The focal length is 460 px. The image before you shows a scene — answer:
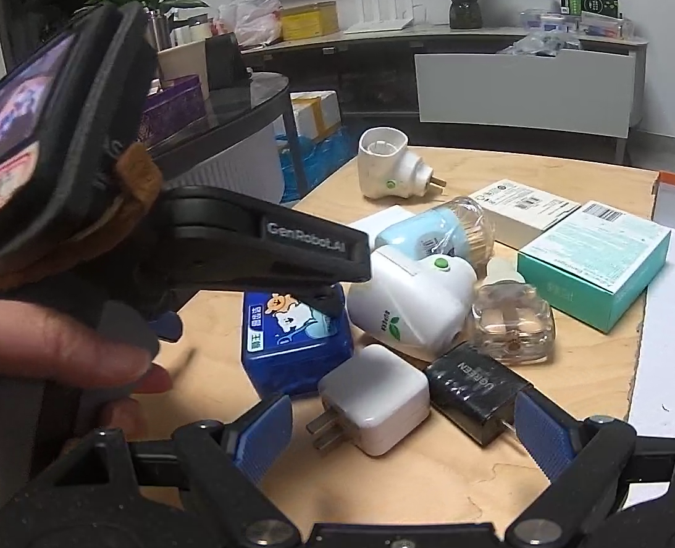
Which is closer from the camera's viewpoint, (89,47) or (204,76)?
(89,47)

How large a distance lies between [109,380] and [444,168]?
0.391 m

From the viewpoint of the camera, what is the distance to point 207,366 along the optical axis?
10.08 inches

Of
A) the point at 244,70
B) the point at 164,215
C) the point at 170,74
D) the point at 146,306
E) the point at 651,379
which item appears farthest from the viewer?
the point at 244,70

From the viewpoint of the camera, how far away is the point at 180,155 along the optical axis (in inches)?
19.20

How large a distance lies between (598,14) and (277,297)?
53.75 inches

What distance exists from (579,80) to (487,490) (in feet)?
3.530

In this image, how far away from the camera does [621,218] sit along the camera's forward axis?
10.12 inches

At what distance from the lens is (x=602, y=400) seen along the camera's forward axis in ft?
0.603

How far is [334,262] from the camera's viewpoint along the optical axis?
0.155 metres

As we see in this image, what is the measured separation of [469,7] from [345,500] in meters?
1.359

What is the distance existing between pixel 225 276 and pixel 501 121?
3.646ft

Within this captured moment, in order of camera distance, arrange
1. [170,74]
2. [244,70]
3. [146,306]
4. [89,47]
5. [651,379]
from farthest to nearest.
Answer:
[244,70], [170,74], [651,379], [146,306], [89,47]

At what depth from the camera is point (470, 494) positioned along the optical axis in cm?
16.4

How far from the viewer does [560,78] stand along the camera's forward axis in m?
0.945

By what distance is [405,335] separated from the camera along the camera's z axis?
21.2cm

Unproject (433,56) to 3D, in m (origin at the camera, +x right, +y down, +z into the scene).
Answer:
(0.228, -0.558, 1.062)

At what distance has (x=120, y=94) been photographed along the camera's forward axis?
4.12 inches

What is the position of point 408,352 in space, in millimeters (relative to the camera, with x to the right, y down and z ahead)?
(34, 38, 219)

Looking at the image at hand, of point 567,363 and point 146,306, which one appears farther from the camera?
point 567,363

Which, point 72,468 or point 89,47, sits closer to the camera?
point 72,468

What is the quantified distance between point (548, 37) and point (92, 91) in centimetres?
119.0

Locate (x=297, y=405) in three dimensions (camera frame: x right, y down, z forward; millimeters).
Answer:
(-21, 64, 219)
